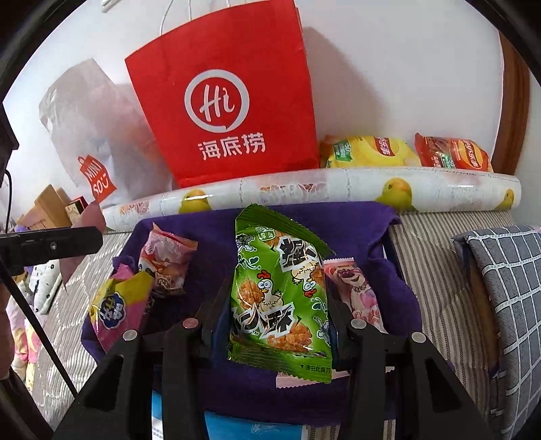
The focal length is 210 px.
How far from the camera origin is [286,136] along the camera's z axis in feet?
0.780

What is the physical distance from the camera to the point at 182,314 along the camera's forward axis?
7.56 inches

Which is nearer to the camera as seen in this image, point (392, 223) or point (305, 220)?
point (392, 223)

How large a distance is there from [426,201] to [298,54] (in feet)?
0.754

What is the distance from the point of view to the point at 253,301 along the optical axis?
0.088 metres

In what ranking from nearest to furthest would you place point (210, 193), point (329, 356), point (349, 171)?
point (329, 356)
point (349, 171)
point (210, 193)

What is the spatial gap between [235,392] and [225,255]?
152 millimetres

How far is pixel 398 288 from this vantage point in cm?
14.3

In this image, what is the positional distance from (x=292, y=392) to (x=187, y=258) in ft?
0.552

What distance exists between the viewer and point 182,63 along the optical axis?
0.548ft

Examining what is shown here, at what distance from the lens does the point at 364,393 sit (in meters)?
0.042

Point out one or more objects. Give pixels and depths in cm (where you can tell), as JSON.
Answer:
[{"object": "purple cloth", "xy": [355, 220], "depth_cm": 21.0}, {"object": "green chicken snack packet", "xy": [277, 291], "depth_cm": 8.9}, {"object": "checked cushion", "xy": [507, 288]}]

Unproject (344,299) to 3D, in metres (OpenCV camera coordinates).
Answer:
(0.058, 0.057, 0.161)

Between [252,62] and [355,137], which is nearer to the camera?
[252,62]

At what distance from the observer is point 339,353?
0.211 feet

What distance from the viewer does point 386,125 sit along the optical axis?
0.304 metres

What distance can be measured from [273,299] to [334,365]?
0.039m

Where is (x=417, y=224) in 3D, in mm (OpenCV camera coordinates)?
(188, -8, 227)
